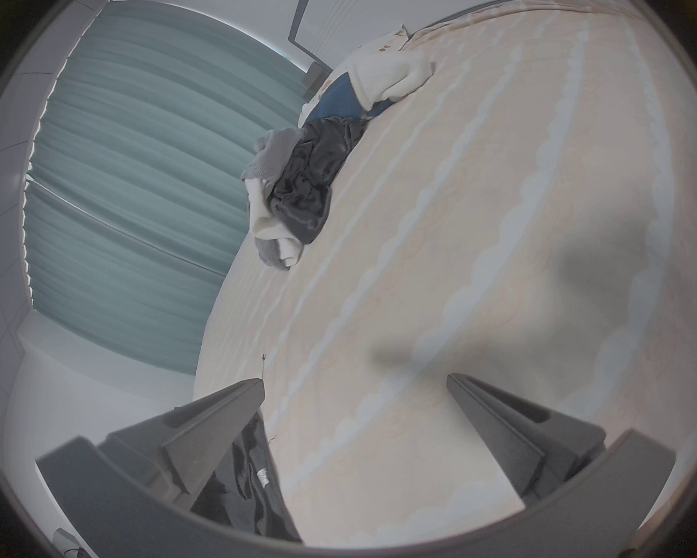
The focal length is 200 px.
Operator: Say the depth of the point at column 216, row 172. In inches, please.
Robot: 45.8
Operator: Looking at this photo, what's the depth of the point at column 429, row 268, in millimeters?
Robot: 126
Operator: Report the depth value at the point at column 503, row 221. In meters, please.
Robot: 0.095
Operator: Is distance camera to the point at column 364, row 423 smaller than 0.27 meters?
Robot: Yes.
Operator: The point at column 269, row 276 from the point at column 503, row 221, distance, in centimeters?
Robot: 38.2
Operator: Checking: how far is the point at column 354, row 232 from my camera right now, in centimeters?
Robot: 20.8
